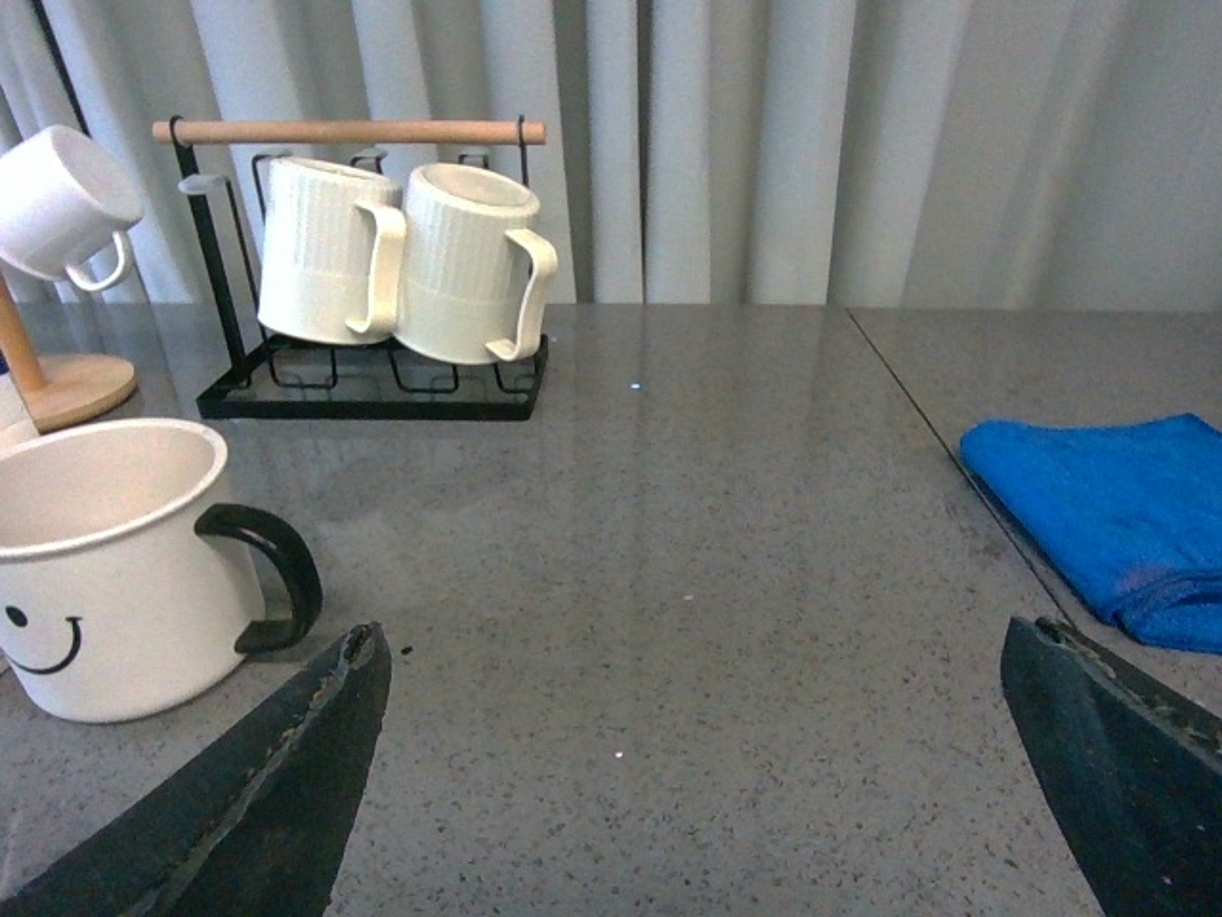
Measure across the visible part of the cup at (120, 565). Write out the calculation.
Real size: about 12.0 cm
Edges: (92, 425), (150, 713)
Size in the image = sqrt((150 - 92)^2 + (713 - 425)^2) = 294 px
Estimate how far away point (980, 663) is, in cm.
31.9
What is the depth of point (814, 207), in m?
0.70
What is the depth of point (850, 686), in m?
0.31
